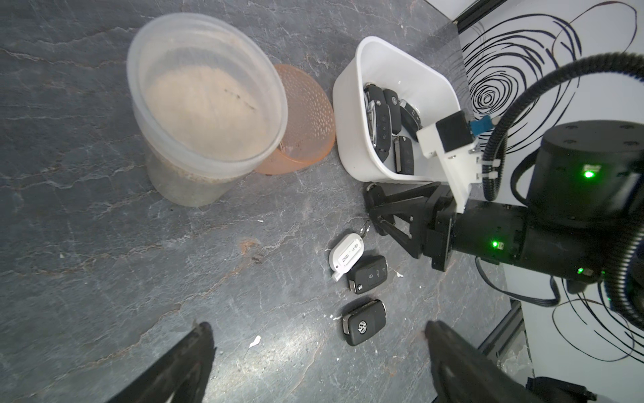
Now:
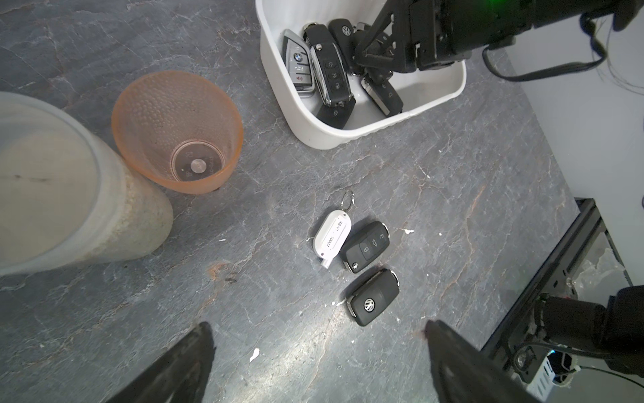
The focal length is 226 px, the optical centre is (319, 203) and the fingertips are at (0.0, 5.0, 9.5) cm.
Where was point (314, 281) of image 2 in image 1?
[321, 289]
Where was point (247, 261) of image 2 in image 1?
[274, 248]
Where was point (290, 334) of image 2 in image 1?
[290, 333]
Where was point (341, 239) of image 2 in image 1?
[354, 259]
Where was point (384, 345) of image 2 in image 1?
[361, 372]
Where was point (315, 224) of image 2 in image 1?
[335, 239]
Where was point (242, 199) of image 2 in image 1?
[286, 192]
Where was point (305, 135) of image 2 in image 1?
[352, 161]
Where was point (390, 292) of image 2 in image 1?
[380, 321]
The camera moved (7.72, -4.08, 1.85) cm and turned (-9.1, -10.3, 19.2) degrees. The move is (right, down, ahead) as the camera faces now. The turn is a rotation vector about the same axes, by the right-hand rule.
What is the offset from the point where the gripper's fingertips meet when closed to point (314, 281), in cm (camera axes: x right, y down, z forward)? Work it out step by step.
Same point in image 1: (321, 289)
Lens distortion: small
Corrected for the turn = (321, 289) rotated by (9.1, 10.3, -19.2) degrees = (383, 240)
Shift in x = 383 - 314 = 69 px
Pixels from centre = 383 - 319 = 64 px
Depth = (focal length × move right - pixels from centre × move ahead) / shift = (226 × 7.72 - 64 × 1.85) / 69 = (1744.72 - 118.4) / 69 = 1626.32 / 69 = 23.6 cm
Right of the camera ≈ -0.5 cm
Down from the camera ≈ 7.6 cm
Offset = (right, down, depth) - fingertips = (-0.5, 7.6, 23.6) - (0.0, 5.0, 9.5) = (-0.5, 2.6, 14.1) cm
Is that point where the fingertips would close? no
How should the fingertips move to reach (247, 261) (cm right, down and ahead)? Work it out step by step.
Same point in image 1: (274, 248)
Lens distortion: small
Corrected for the turn = (274, 248) rotated by (9.1, 10.3, -19.2) degrees = (326, 217)
Shift in x = 326 - 247 = 79 px
Pixels from centre = 326 - 319 = 7 px
Depth = (focal length × move right - pixels from centre × move ahead) / shift = (226 × 7.72 - 7 × 1.85) / 79 = (1744.72 - 12.95) / 79 = 1731.77 / 79 = 21.9 cm
Right of the camera ≈ -7.0 cm
Down from the camera ≈ 5.2 cm
Offset = (right, down, depth) - fingertips = (-7.0, 5.2, 21.9) - (0.0, 5.0, 9.5) = (-7.0, 0.2, 12.4) cm
Is that point where the fingertips would close? no
